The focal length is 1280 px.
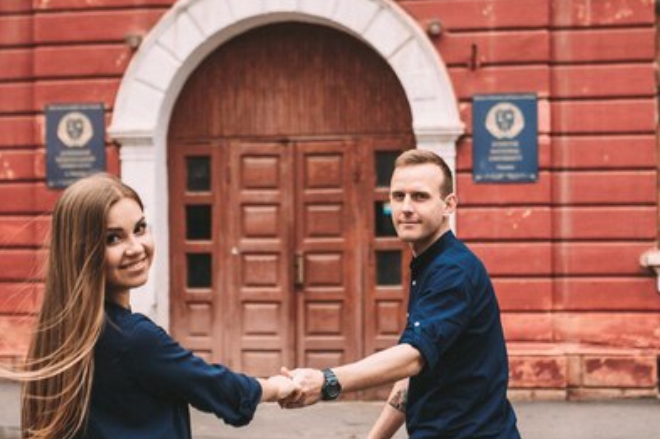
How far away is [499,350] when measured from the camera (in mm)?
4106

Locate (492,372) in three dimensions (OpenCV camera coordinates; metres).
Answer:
(0.51, 0.48, 4.04)

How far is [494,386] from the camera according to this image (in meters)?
4.04

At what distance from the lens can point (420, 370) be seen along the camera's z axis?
12.6 feet

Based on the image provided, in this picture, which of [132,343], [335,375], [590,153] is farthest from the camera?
[590,153]

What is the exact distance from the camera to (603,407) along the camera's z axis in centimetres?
1255

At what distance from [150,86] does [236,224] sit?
1.76m

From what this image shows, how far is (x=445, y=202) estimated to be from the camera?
13.5 ft

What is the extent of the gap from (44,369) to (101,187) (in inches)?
18.2

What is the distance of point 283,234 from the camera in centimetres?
1403

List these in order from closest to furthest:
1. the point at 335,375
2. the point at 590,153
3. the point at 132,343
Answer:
the point at 132,343, the point at 335,375, the point at 590,153

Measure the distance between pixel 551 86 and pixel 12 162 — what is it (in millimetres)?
5951

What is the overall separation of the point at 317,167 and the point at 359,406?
264 cm

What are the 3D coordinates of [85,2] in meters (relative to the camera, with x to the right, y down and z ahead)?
(-2.68, -2.37, 14.04)

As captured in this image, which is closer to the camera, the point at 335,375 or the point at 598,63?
the point at 335,375

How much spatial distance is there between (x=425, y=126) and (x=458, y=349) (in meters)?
9.44

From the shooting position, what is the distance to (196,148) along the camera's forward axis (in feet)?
46.5

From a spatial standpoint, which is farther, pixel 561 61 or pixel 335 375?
pixel 561 61

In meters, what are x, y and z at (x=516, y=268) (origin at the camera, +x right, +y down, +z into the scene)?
(1.92, 0.51, 13.28)

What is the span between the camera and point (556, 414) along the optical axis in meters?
12.1

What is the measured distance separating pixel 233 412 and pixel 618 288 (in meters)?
10.6

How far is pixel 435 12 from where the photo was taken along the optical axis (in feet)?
44.3

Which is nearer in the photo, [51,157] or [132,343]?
[132,343]
